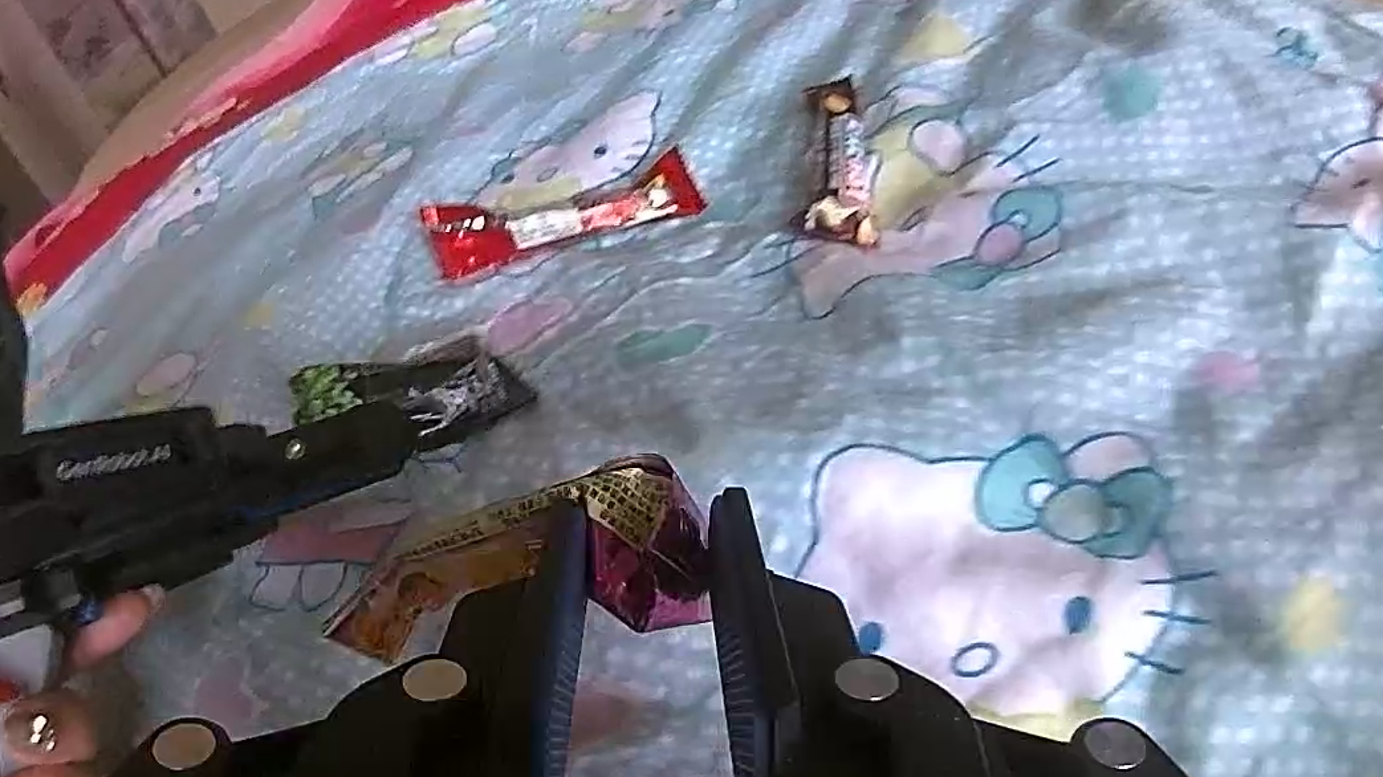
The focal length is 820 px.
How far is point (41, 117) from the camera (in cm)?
236.8
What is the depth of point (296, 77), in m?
0.71
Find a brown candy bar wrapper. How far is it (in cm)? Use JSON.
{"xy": [838, 216], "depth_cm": 26.8}
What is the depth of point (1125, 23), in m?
0.25
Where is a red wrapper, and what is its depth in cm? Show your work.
Location: (471, 240)
Opposite edges: (431, 245), (693, 180)
Apparent span = √((693 − 431)² + (245 − 180)²) = 270 px
Real span ≈ 11.2 cm
Distance from the camera = focal length × real span ÷ apparent span = 820 × 11.2 ÷ 270 = 34.0 cm
